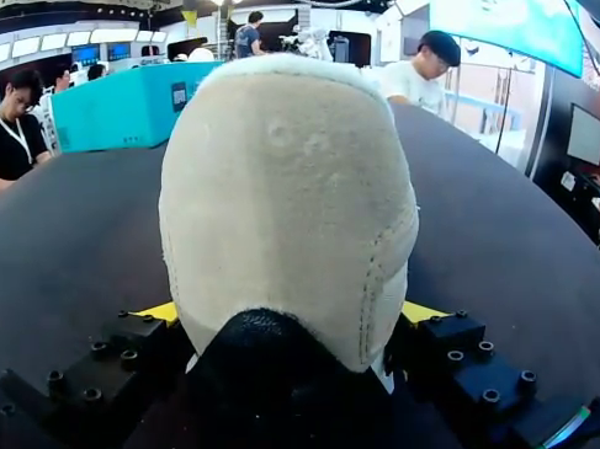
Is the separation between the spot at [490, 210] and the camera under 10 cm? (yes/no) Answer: no
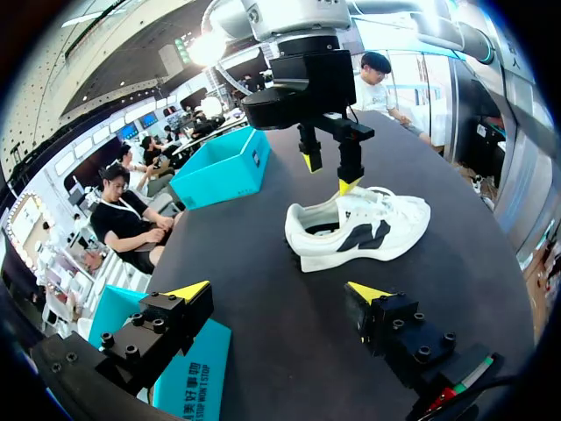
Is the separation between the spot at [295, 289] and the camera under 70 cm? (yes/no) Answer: yes
